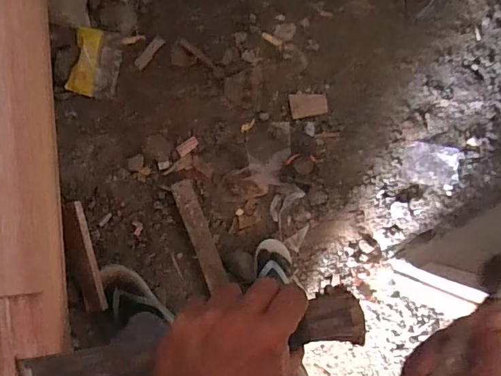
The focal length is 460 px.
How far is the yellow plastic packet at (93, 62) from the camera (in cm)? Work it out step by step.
Edges: (100, 29), (85, 97)
Real span ~ 16.7 cm
Span in pixels = sqrt((100 - 85)**2 + (97 - 29)**2) = 70 px
Depth = focal length * real span / span in pixels = 460 * 16.7 / 70 = 109.7 cm
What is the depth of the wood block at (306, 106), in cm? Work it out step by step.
Edges: (289, 106), (328, 106)
Real span ~ 10.4 cm
Span in pixels = 328 - 289 = 39 px
Depth = focal length * real span / span in pixels = 460 * 10.4 / 39 = 122.7 cm
